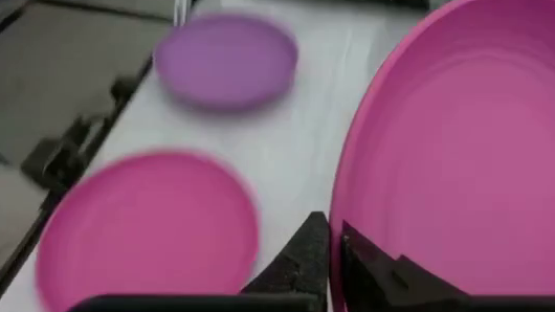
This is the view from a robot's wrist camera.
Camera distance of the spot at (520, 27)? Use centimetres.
14.7 centimetres
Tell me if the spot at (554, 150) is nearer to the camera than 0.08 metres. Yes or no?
no
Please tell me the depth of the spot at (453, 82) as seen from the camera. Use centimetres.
14.8 centimetres
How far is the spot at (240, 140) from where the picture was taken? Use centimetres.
41.1 centimetres
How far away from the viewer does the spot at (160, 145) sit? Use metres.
0.411 metres
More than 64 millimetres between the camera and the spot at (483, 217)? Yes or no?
yes
